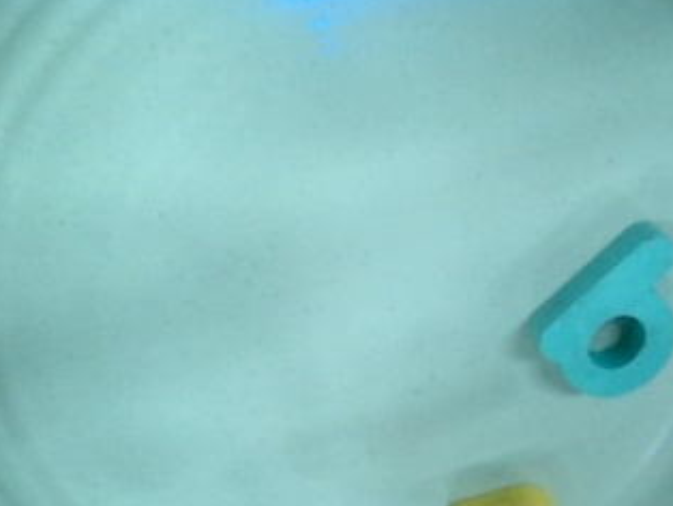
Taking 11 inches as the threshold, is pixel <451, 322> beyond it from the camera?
No.

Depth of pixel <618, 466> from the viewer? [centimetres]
Its depth is about 16.7 centimetres.

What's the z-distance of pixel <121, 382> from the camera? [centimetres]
Its depth is about 16.2 centimetres.

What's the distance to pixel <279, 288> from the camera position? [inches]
Its depth is about 6.1 inches.

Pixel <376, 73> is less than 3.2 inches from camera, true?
No.

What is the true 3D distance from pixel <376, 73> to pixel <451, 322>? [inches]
1.9 inches or so.

